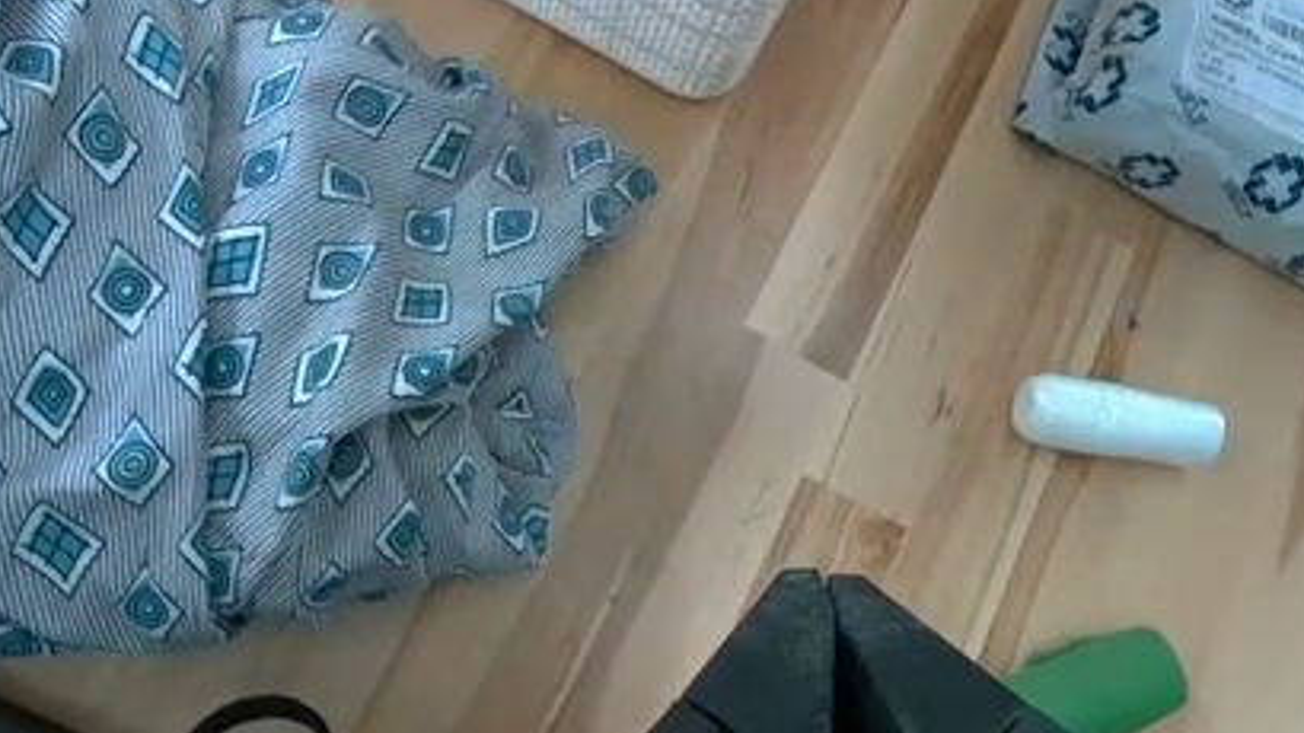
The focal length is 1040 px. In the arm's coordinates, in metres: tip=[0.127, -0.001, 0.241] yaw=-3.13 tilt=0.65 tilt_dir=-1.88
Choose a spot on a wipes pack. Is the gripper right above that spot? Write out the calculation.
Wipes pack: at (1260, 116)
Where the gripper would land: (601, 692)
Error right in the image ≈ 0.241 m
Error up in the image ≈ 0.216 m
Image right, in the arm's axes = (cos(yaw), sin(yaw)) = (cos(-3.13), sin(-3.13)) = (-1.000, -0.012)
Image up, in the arm's axes = (-sin(yaw), cos(yaw)) = (0.012, -1.000)
Move = error right × image right + error up × image up = 0.241 × (-1.000, -0.012) + 0.216 × (0.012, -1.000) = (-0.238, -0.219) m
Target = tip + move = (0.127, -0.001) + (-0.238, -0.219) = (-0.111, -0.220) m
Distance to move = √((-0.238)² + (-0.219)²) = 0.323 m
Lined up (within 0.02 m)? 0.323 ≥ 0.02, so no
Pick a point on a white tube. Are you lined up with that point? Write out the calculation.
White tube: at (1091, 419)
Where the gripper would land: (601, 692)
Error right in the image ≈ 0.175 m
Error up in the image ≈ 0.099 m
Image right, in the arm's axes = (cos(yaw), sin(yaw)) = (cos(-3.13), sin(-3.13)) = (-1.000, -0.012)
Image up, in the arm's axes = (-sin(yaw), cos(yaw)) = (0.012, -1.000)
Move = error right × image right + error up × image up = 0.175 × (-1.000, -0.012) + 0.099 × (0.012, -1.000) = (-0.174, -0.101) m
Target = tip + move = (0.127, -0.001) + (-0.174, -0.101) = (-0.047, -0.102) m
Distance to move = √((-0.174)² + (-0.101)²) = 0.201 m
Lined up (within 0.02 m)? 0.201 ≥ 0.02, so no
